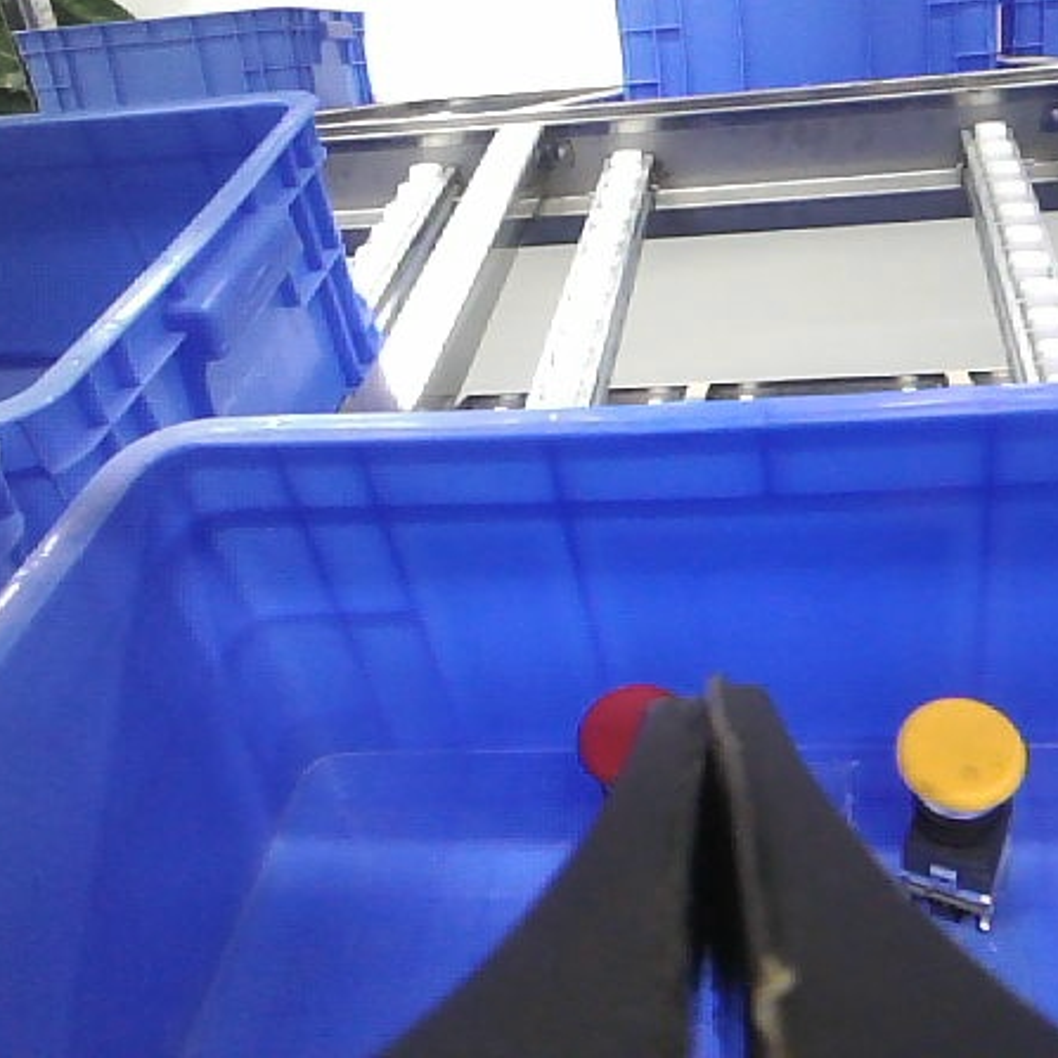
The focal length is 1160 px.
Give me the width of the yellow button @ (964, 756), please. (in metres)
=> I'd say 0.038 m.
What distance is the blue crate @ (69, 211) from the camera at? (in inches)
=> Estimated at 28.1 in.
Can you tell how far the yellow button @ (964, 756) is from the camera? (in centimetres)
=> Estimated at 35.7 cm.
